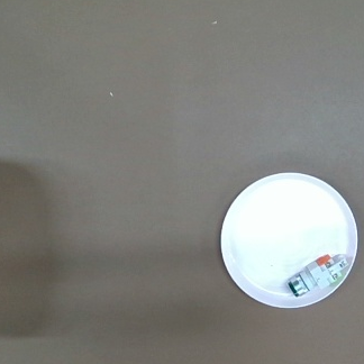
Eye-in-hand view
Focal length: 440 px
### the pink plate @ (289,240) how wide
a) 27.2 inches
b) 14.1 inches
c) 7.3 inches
c

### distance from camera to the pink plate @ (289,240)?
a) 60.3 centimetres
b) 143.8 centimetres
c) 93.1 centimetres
a

